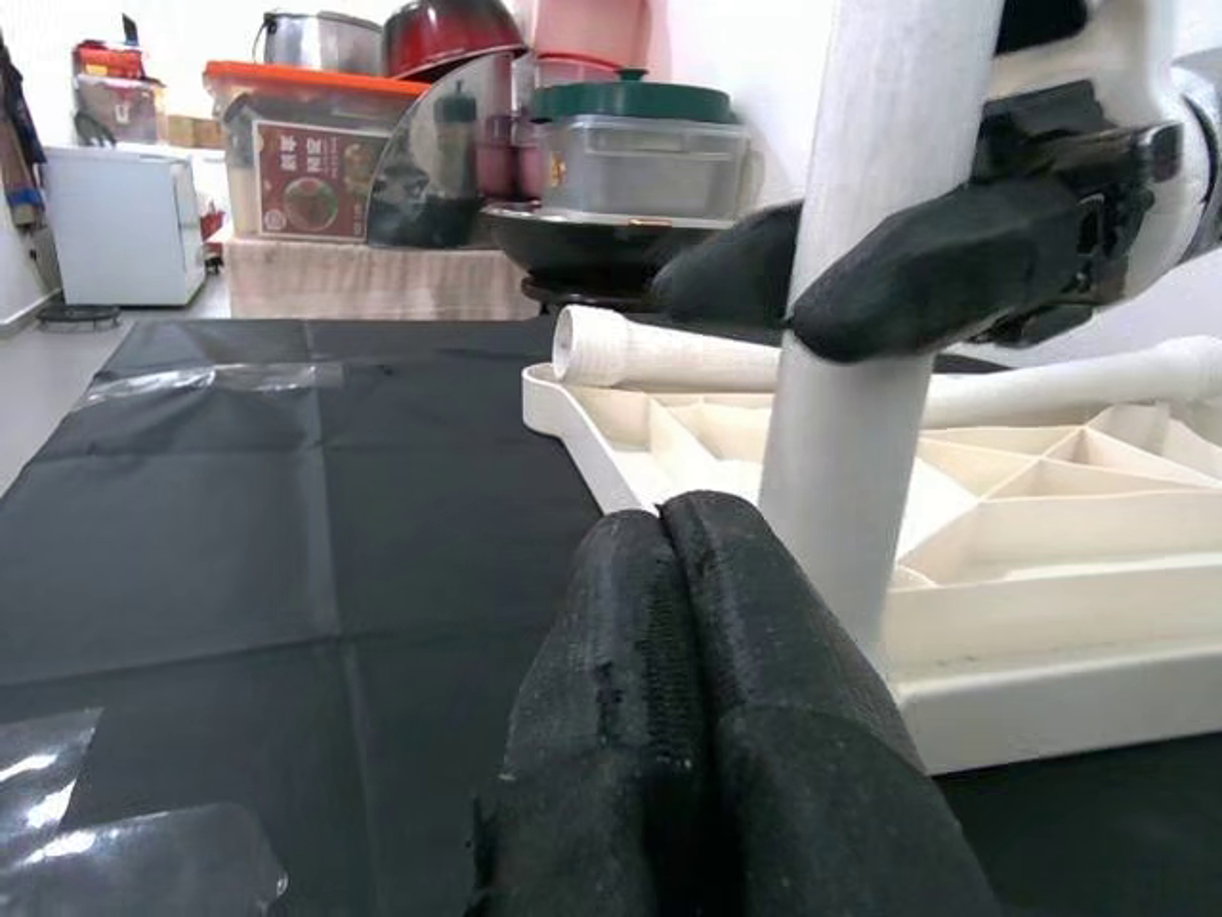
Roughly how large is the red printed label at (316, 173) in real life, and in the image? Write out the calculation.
True size: about 15.8 cm
Edge pixels: (310, 237), (321, 129)
Size in pixels = sqrt((321 - 310)^2 + (237 - 129)^2) = 109 px
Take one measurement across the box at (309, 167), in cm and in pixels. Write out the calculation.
True size: about 23.6 cm
Edge pixels: (304, 237), (316, 71)
Size in pixels = sqrt((316 - 304)^2 + (237 - 71)^2) = 166 px
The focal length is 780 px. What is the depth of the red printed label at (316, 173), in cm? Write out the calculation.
Distance from the camera = focal length * true size / size in pixels = 780 * 15.8 / 109 = 113.1 cm
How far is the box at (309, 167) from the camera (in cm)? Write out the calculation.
Distance from the camera = focal length * true size / size in pixels = 780 * 23.6 / 166 = 110.9 cm
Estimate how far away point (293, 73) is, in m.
1.11
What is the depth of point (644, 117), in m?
1.03
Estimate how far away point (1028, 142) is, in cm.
17.7
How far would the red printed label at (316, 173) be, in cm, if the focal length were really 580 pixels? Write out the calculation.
Distance from the camera = focal length * true size / size in pixels = 580 * 15.8 / 109 = 84.1 cm
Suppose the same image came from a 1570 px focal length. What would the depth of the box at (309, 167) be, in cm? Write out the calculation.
Distance from the camera = focal length * true size / size in pixels = 1570 * 23.6 / 166 = 223.2 cm
